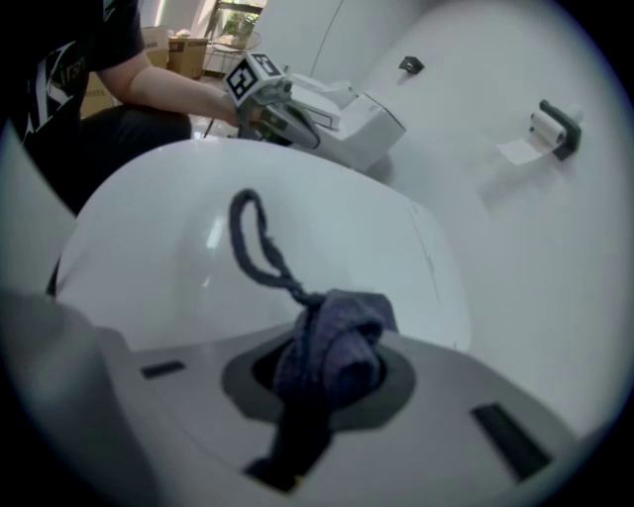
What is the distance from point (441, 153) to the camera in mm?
507

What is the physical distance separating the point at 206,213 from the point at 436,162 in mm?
858

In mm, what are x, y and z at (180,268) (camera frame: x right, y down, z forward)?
(-105, 14, 90)

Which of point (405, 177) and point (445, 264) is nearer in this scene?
point (445, 264)

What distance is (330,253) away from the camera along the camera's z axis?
158 millimetres

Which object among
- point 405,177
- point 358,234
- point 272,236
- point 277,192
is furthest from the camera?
point 405,177

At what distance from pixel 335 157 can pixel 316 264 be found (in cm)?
70.4

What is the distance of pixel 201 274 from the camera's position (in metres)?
0.10

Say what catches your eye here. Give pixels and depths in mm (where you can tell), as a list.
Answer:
- lid (249, 239): 128 mm
- cloth (332, 348)

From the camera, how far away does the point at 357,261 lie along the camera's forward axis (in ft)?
0.56

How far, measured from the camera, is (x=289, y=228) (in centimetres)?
14.7

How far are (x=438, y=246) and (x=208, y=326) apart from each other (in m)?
0.45

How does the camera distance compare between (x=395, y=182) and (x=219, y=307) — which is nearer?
(x=219, y=307)

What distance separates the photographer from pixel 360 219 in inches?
8.03

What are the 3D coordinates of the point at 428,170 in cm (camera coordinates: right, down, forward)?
(52.1, -38.0, 57.0)

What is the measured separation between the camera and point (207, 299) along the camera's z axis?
0.09m

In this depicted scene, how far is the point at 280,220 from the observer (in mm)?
146

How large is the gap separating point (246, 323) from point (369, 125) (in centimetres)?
77.2
